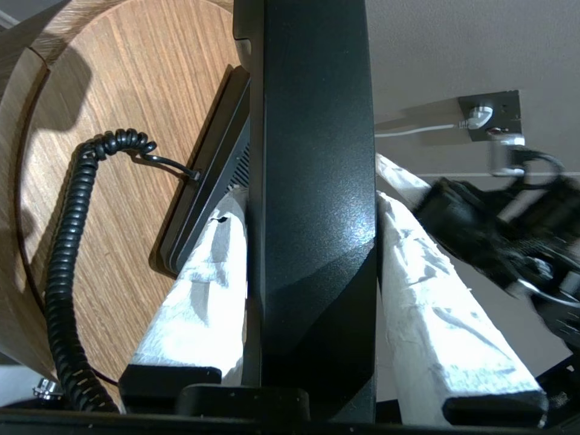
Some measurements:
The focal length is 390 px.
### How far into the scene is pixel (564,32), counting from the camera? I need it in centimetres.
51.8 cm.

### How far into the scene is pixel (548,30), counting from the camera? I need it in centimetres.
51.5 cm.

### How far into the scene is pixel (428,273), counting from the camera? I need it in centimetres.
8.1 cm.

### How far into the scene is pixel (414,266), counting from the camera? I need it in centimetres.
8.4 cm.

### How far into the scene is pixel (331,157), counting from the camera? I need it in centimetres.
9.8 cm.

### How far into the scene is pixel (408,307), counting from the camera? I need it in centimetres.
7.7 cm.

